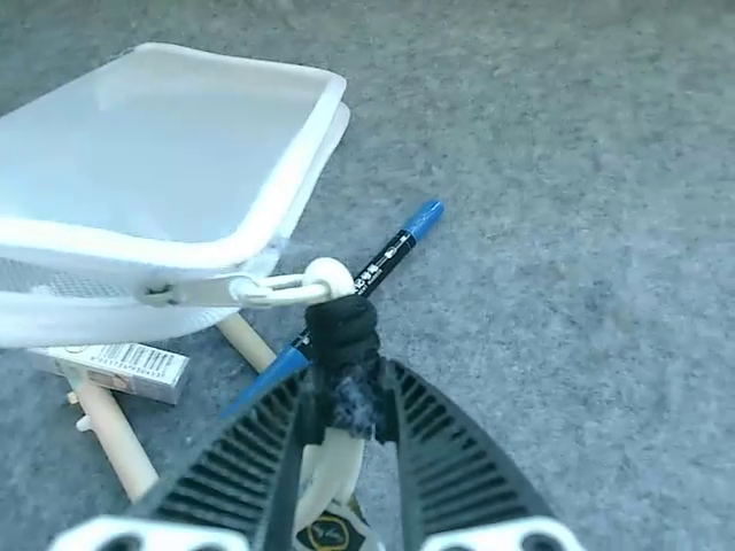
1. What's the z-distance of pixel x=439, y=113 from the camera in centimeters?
roughly 28.2 cm
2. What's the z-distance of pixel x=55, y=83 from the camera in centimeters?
roughly 31.8 cm
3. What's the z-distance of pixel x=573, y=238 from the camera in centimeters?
roughly 23.8 cm
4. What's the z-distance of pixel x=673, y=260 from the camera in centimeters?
roughly 22.9 cm
